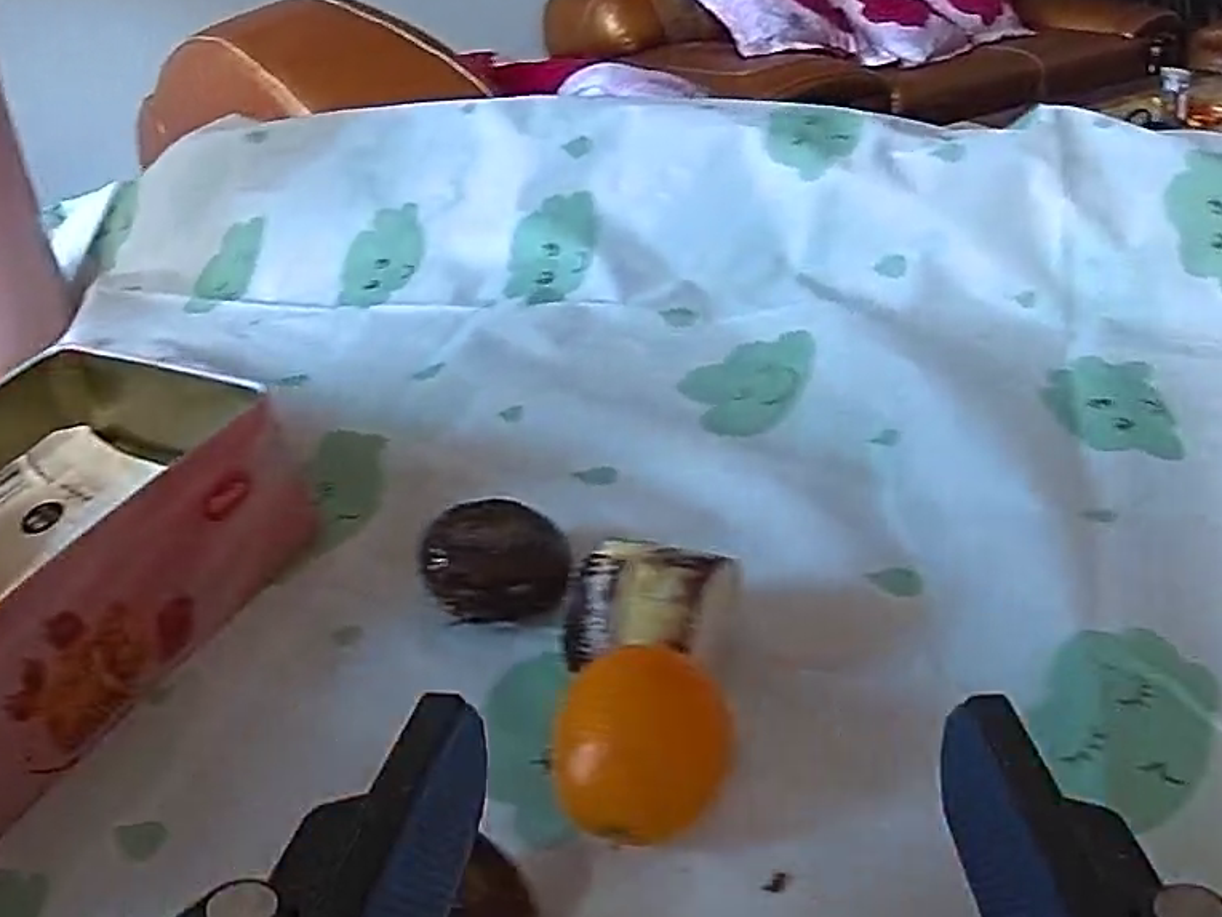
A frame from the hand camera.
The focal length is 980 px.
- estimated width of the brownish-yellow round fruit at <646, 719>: 3.4 cm
